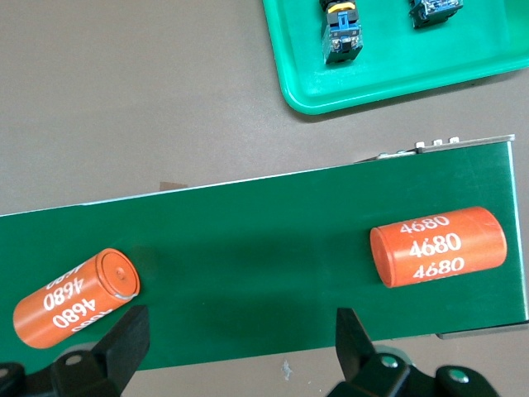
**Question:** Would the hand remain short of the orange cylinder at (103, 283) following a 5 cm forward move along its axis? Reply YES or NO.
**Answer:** YES

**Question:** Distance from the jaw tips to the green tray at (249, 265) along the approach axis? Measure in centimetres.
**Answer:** 9.8 cm in the pointing direction.

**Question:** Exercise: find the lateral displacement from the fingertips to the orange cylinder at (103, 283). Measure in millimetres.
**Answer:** That's 109 mm to the left.

